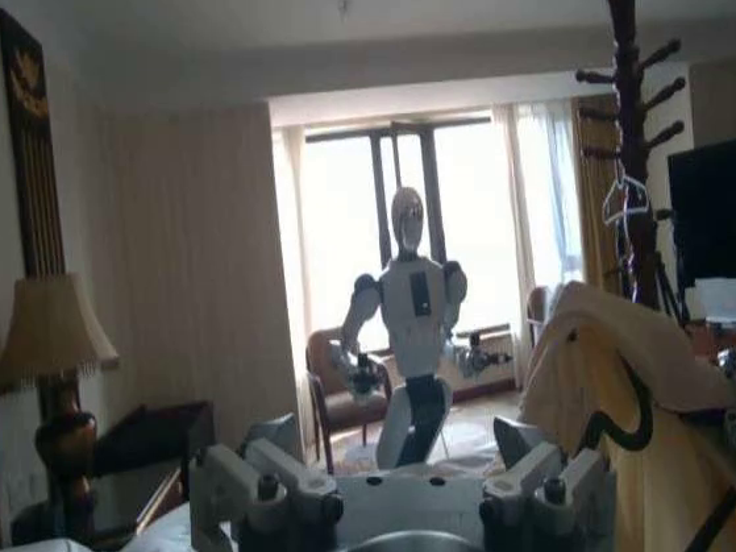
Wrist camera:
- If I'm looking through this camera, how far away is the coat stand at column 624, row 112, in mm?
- Around 1360 millimeters
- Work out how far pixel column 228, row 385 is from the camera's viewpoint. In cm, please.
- Around 319.5 centimeters
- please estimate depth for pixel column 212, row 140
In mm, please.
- Around 3416 millimeters
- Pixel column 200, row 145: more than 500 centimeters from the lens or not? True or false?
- False
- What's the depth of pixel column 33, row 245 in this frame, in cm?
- Around 205.9 centimeters
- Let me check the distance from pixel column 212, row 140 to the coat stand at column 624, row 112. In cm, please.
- Around 294.2 centimeters
